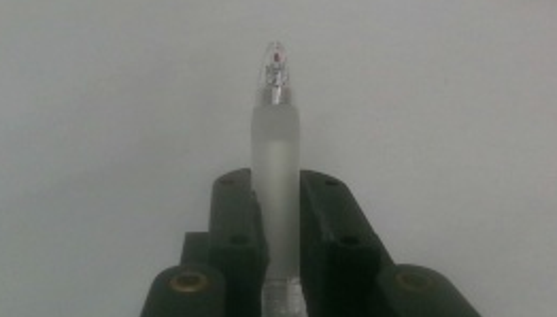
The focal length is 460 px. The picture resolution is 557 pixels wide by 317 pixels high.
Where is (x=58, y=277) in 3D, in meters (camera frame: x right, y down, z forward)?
(-0.061, 0.033, 0.121)

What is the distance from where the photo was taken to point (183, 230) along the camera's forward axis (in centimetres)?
13.2

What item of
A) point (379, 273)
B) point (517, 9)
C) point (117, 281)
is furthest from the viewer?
point (517, 9)

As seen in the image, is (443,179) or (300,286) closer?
(300,286)

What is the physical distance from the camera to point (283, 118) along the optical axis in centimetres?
9.0

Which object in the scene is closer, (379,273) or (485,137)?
(379,273)

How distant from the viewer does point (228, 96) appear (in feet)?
0.493

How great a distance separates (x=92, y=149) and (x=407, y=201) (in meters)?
0.099

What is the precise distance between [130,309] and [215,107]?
2.63 inches

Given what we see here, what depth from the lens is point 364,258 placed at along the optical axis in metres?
0.076

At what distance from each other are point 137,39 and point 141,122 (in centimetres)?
3.0

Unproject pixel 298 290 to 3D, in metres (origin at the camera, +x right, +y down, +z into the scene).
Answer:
(0.004, 0.025, 0.085)

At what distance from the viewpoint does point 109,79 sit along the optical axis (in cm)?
14.4

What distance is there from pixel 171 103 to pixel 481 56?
0.113 meters

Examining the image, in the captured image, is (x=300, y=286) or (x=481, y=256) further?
(x=481, y=256)

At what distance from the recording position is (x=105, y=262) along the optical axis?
0.410 feet

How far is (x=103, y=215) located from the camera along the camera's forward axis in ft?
0.424

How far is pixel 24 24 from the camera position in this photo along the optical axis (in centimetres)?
14.4

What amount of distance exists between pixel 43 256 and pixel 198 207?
1.81 inches

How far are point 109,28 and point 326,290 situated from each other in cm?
11.7

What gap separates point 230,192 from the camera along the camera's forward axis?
0.091 metres

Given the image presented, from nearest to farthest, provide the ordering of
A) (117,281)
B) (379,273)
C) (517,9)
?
(379,273) → (117,281) → (517,9)

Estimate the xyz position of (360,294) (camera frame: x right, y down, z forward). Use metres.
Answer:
(0.013, 0.022, 0.076)
